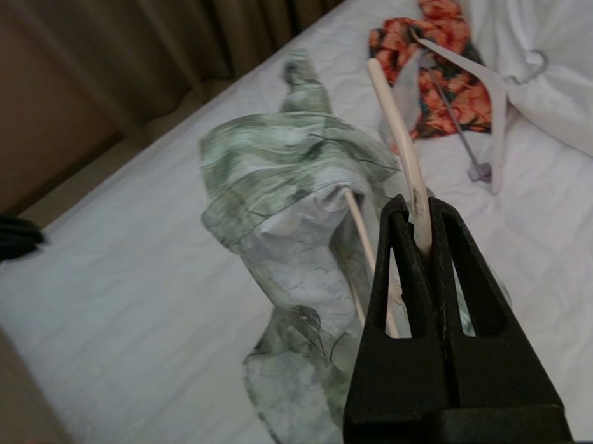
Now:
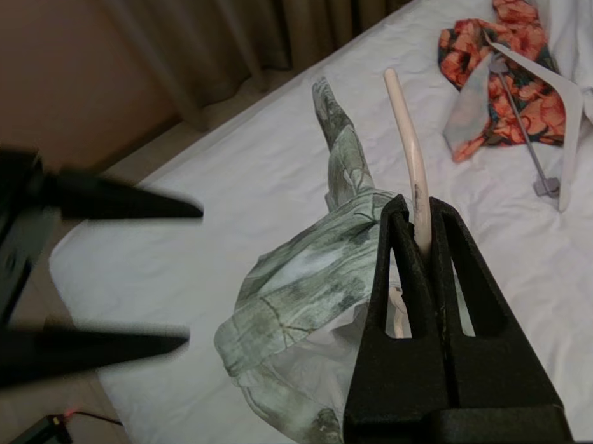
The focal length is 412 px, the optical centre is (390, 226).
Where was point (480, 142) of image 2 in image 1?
[414, 135]
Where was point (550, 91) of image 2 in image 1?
[476, 82]
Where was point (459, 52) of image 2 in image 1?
[388, 50]
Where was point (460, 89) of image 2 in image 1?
[392, 85]
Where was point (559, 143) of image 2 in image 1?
[488, 130]
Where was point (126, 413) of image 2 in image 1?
[80, 435]
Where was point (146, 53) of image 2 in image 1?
[76, 70]
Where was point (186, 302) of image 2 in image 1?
[134, 318]
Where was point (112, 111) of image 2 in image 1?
[46, 133]
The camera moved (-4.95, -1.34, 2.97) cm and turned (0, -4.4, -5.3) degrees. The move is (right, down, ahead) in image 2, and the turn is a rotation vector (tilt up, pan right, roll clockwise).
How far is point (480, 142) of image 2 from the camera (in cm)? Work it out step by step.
In image 1: (414, 135)
Lens distortion: small
Corrected for the turn = (414, 135) rotated by (0, 4.4, 5.3) degrees = (454, 138)
Parallax in x = 454 − 480 = -26 px
Pixels from centre = 454 − 390 = 64 px
Depth = (focal length × move right − pixels from centre × move ahead) / parallax = (412 × (-4.95) − 64 × 2.97) / (-26) = (-2039.4 − 190.08) / (-26) = -2229.48 / (-26) = 85.7 cm
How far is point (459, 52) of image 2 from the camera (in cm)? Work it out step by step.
In image 1: (388, 50)
Lens distortion: small
Corrected for the turn = (388, 50) rotated by (0, 4.4, 5.3) degrees = (436, 51)
Parallax in x = 436 − 459 = -23 px
Pixels from centre = 436 − 390 = 46 px
Depth = (focal length × move right − pixels from centre × move ahead) / parallax = (412 × (-4.95) − 46 × 2.97) / (-23) = (-2039.4 − 136.62) / (-23) = -2176.02 / (-23) = 94.6 cm
